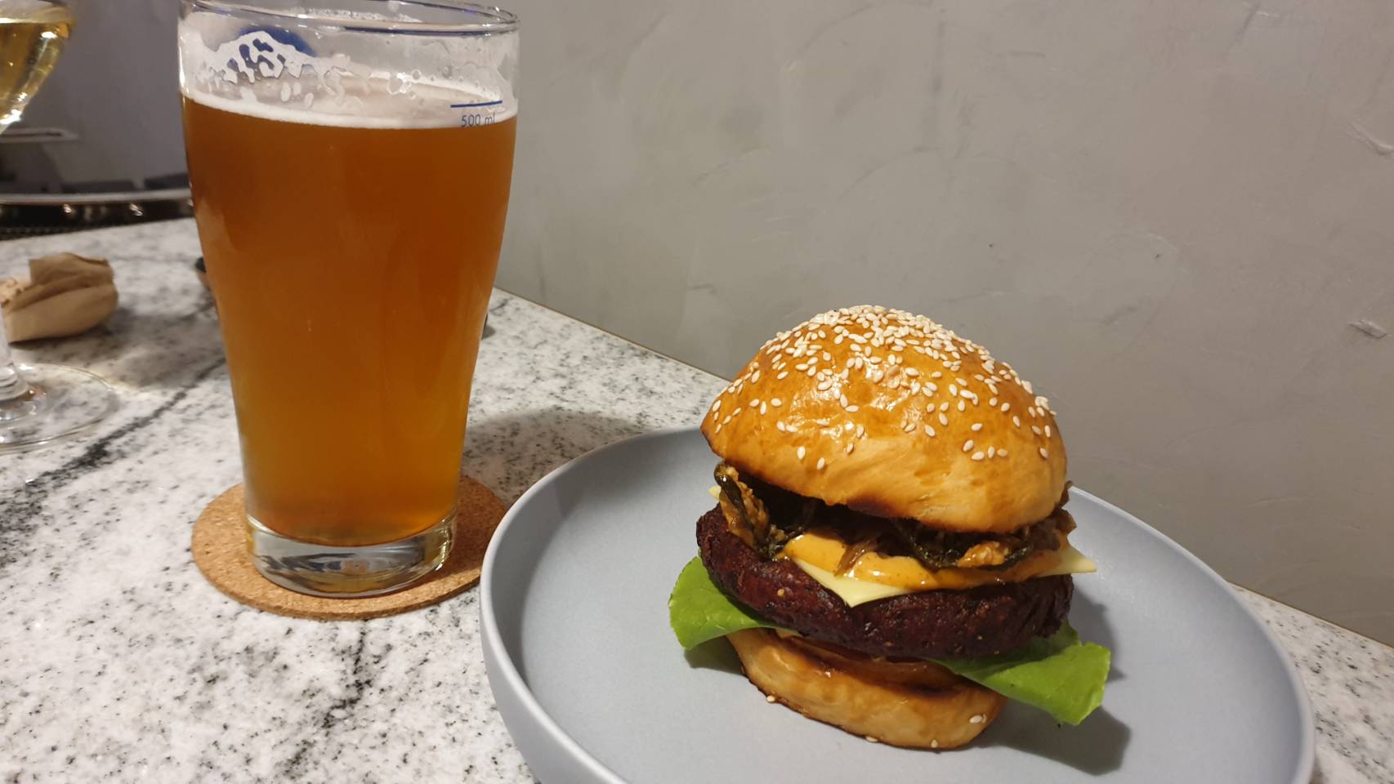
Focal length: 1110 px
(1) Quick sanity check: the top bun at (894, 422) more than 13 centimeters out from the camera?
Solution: Yes.
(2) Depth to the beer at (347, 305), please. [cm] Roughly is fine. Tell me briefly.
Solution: The beer at (347, 305) has a depth from the camera of 30 centimeters.
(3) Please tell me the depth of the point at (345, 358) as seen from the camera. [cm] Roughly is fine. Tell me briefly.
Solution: The point at (345, 358) appears at a camera distance of 31 centimeters.
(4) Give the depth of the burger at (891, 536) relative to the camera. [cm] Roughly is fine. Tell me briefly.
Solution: Relative to the camera, the burger at (891, 536) sits at a depth of 32 centimeters.
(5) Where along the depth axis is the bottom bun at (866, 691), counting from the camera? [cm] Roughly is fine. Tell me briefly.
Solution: Relative to the camera, the bottom bun at (866, 691) sits at a depth of 31 centimeters.
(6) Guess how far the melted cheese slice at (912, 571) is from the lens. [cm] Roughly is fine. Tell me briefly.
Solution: The camera is separated from the melted cheese slice at (912, 571) by 31 centimeters.
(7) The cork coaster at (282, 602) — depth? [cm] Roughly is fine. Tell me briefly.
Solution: The range from the camera to the cork coaster at (282, 602) is 32 centimeters.
